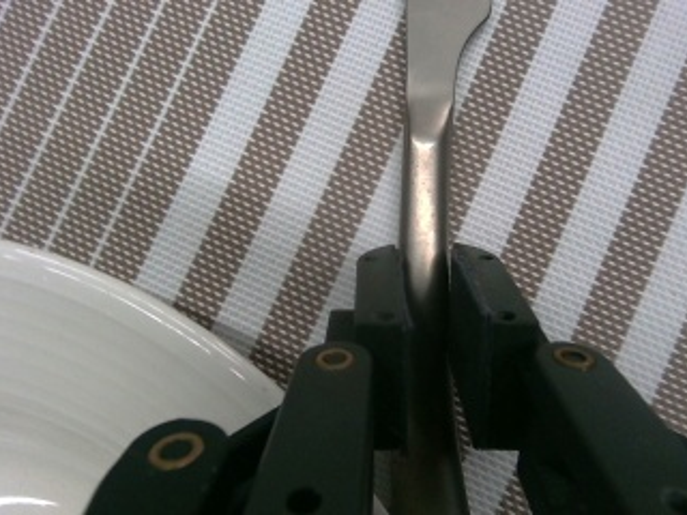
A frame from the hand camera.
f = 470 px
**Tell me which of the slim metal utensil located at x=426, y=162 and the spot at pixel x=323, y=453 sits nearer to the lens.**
The spot at pixel x=323, y=453.

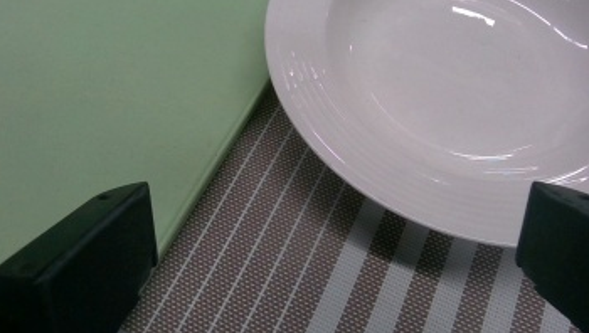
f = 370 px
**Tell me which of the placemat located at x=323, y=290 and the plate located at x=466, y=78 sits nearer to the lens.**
The placemat.

